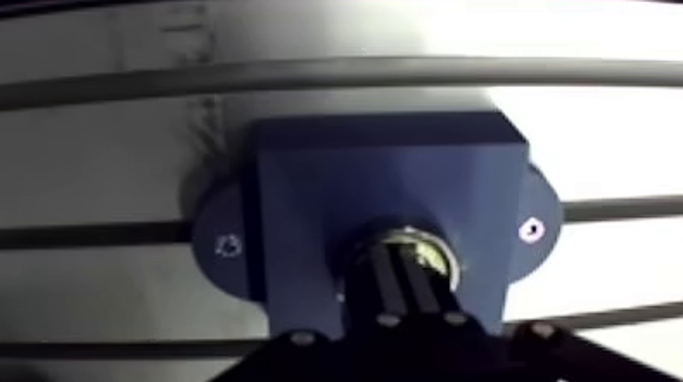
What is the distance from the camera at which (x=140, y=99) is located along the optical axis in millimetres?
186

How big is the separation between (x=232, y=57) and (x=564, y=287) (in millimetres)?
145

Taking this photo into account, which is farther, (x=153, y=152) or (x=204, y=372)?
(x=204, y=372)

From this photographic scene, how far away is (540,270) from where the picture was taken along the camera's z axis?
230 millimetres

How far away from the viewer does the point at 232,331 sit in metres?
0.23

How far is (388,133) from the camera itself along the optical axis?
0.598ft

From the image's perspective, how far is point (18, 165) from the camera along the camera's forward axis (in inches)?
7.49

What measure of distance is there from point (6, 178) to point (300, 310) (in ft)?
0.34

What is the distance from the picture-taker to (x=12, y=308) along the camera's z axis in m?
0.21

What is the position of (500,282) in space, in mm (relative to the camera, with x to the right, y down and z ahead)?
(49, 28, 198)

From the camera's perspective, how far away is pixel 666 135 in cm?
21.1

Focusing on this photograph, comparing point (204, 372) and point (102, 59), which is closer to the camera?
point (102, 59)

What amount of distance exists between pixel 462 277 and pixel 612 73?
8.4cm

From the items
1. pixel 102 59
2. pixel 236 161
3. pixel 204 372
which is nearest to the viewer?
pixel 102 59

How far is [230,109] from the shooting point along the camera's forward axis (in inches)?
7.50

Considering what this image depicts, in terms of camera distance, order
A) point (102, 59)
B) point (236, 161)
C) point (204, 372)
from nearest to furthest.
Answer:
point (102, 59) < point (236, 161) < point (204, 372)

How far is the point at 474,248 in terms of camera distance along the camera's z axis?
0.626ft

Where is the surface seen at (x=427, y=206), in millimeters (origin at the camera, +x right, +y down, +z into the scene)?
(24, 4, 184)

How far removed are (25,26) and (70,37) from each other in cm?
1.4

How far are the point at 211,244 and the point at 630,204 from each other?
0.15 metres

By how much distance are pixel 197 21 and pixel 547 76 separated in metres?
0.11

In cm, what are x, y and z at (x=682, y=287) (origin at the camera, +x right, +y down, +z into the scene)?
(14.0, 3.8, 24.3)
